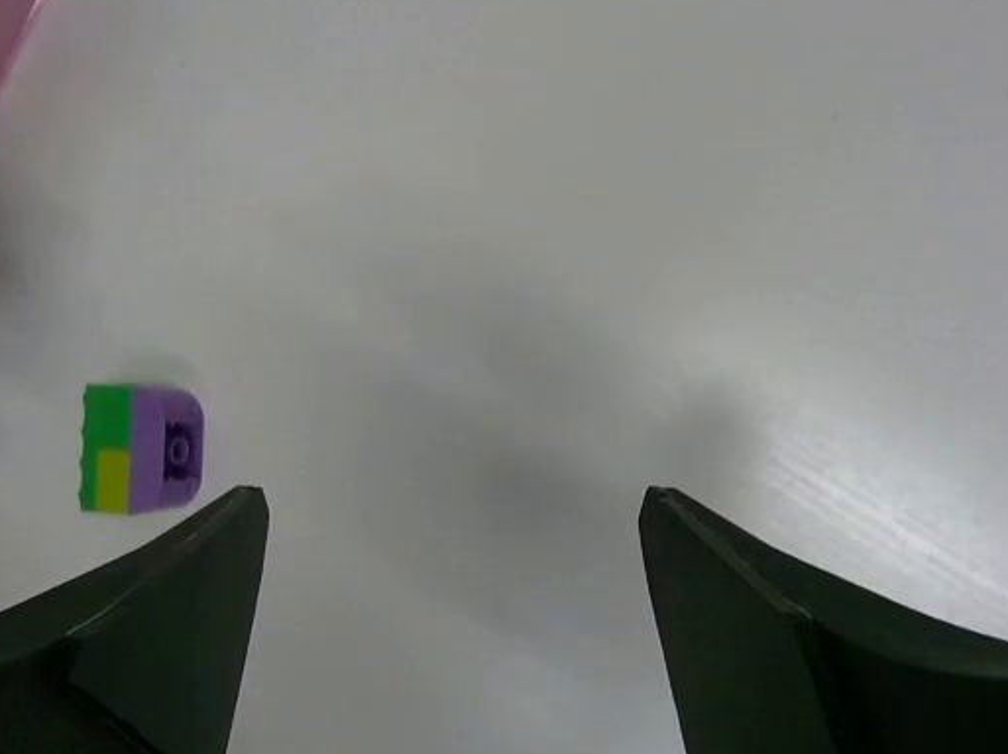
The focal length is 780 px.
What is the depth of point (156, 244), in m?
0.409
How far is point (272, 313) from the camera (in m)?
0.387
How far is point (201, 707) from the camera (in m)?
0.111
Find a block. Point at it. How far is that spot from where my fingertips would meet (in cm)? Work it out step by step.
Where the fingertips would meet: at (451, 505), depth: about 14.9 cm
Block: at (144, 430), depth: about 37.0 cm
Ahead = object depth - fingertip depth = 37.0 - 14.9 = 22.1 cm
Right of the fingertips: about -15.2 cm
Down from the fingertips: about -0.3 cm
Distance = sqrt(ahead^2 + right^2 + down^2) = sqrt(22.1^2 + (-15.2)^2 + (-0.3)^2) = 26.8 cm
